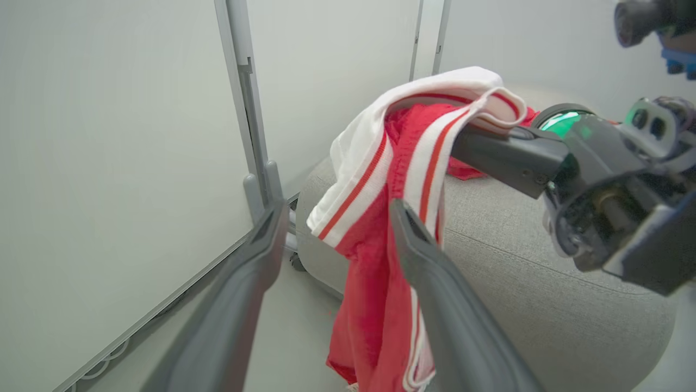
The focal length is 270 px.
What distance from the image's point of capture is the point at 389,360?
14.4cm

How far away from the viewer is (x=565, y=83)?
1.098m

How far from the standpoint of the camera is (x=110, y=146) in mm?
402

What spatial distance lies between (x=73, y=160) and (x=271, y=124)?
0.402 metres

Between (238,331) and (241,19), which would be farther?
(241,19)

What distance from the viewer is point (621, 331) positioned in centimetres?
27.2

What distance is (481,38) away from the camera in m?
1.260

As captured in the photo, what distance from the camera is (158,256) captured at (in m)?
0.522

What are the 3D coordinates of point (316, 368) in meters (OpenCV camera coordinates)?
(-0.058, 0.356, 0.518)

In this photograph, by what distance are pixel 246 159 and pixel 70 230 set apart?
34.6 centimetres

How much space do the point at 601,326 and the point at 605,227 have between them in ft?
0.981

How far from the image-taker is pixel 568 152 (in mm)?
113

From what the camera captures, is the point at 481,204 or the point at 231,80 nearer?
the point at 481,204

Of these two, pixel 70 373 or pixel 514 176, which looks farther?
pixel 70 373

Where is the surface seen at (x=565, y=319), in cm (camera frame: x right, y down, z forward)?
(25.1, 15.2, 29.4)

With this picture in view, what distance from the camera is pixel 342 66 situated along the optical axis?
0.893 meters

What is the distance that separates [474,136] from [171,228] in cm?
58.6
